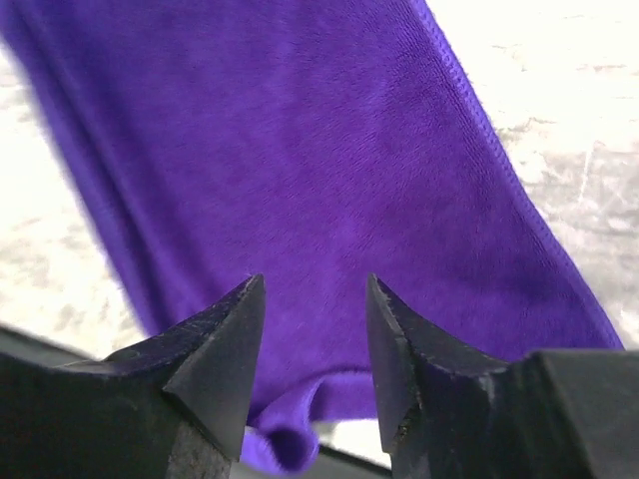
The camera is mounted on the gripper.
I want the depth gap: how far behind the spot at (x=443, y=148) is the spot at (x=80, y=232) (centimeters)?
Approximately 7.6 cm.

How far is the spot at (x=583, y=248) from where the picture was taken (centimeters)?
Approximately 19.2 cm.

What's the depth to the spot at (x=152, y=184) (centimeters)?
Approximately 24.3 cm.

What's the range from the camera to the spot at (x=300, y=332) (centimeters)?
Approximately 24.8 cm.

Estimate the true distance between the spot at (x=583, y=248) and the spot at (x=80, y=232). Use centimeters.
Approximately 30.8 cm.

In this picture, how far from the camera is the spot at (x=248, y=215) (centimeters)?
Approximately 23.2 cm.

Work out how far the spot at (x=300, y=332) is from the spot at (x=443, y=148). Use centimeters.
Approximately 13.9 cm.

